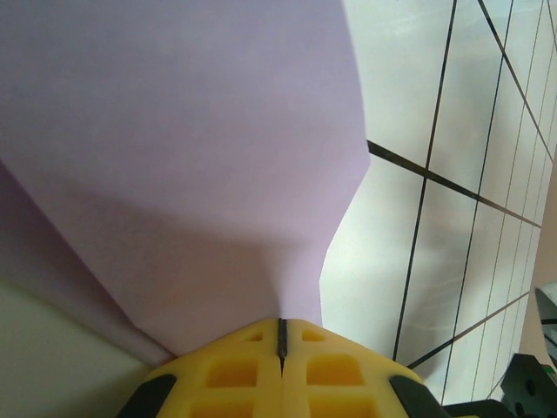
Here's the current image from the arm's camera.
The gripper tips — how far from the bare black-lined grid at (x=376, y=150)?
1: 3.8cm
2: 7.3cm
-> 2: 7.3cm
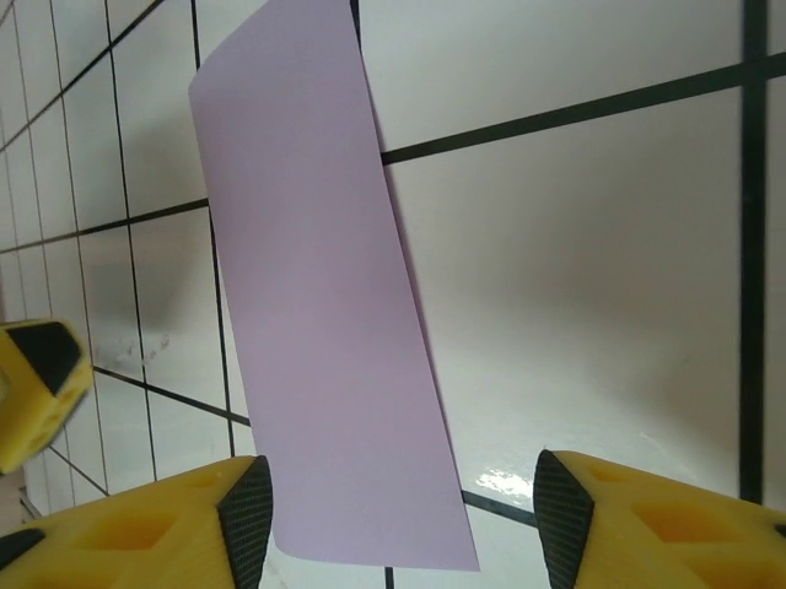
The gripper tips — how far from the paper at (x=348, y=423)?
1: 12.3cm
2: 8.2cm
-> 2: 8.2cm
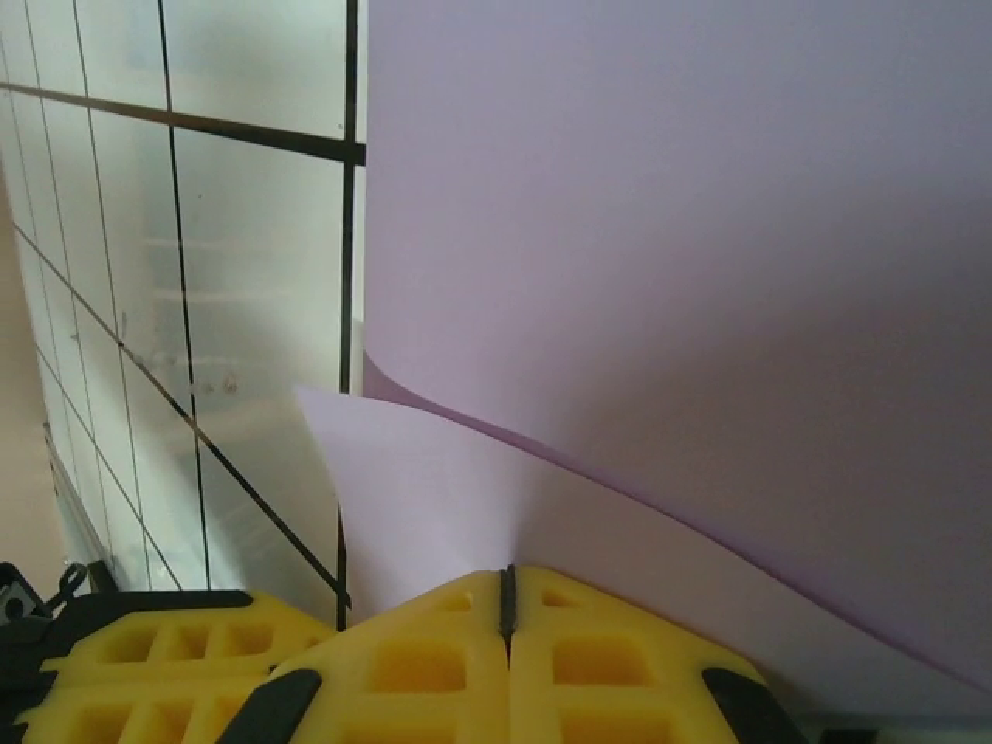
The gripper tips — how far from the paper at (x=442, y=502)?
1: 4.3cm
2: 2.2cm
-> 2: 2.2cm
